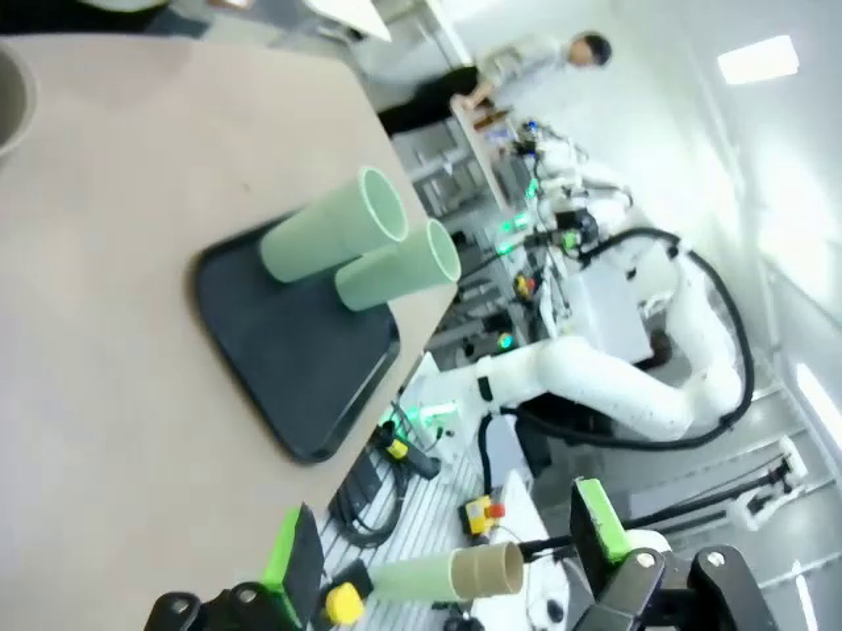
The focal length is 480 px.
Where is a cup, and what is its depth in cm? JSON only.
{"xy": [361, 217], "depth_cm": 47.3}
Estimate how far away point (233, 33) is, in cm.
211.7
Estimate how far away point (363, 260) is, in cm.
64.4
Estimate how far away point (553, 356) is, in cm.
92.4
